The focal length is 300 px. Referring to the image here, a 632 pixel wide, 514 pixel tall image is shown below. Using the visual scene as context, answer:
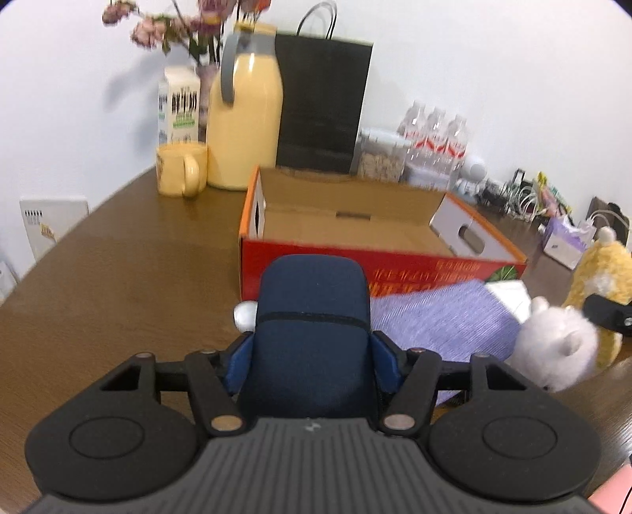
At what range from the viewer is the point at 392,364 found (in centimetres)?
10.0

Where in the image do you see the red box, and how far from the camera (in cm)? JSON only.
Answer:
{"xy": [379, 261], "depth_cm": 25.1}

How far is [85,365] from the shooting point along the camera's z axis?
17.4 cm

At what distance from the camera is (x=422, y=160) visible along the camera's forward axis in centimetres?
69.1

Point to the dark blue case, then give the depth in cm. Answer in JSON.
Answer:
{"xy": [312, 327], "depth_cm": 12.9}

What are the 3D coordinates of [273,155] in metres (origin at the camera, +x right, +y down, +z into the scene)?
(-0.077, -0.208, 0.532)

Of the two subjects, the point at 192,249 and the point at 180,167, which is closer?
the point at 192,249

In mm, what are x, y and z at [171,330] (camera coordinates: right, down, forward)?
(-122, 56, 228)

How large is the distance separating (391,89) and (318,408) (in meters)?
0.76

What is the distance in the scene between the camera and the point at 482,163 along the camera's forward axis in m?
0.69

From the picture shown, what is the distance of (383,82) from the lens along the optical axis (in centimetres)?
62.9

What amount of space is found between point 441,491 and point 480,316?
0.616 ft

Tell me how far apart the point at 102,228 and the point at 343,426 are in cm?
43.0

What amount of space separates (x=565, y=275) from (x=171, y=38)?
95.4 cm

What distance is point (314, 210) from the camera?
1.515 feet

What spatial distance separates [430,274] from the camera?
271mm

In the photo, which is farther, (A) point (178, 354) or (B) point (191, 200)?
(B) point (191, 200)

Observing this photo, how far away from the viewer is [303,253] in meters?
0.23

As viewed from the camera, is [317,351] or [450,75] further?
[450,75]
